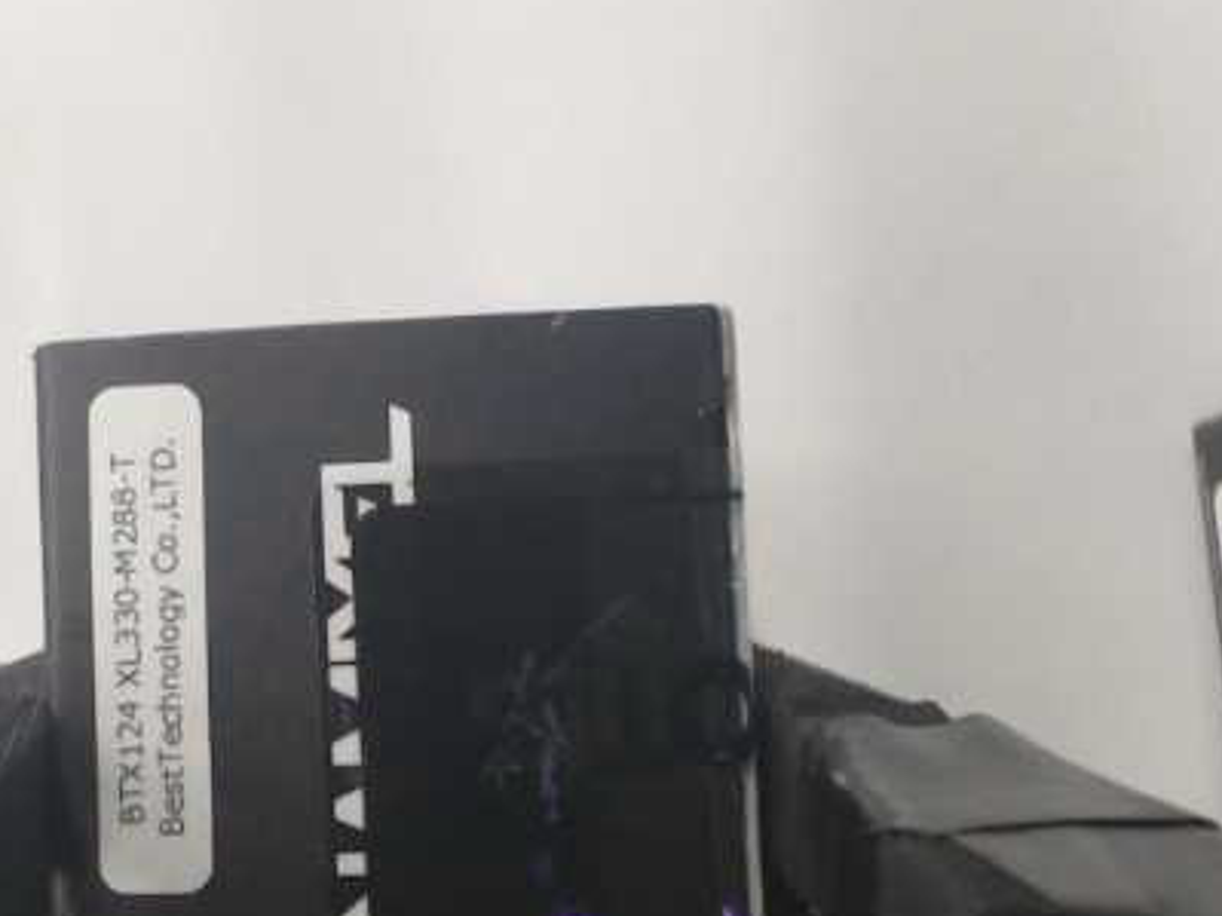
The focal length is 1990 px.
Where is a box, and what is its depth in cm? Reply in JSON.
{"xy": [408, 902], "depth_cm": 12.7}
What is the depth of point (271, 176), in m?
0.18
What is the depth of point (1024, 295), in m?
0.18
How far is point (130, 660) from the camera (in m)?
0.13
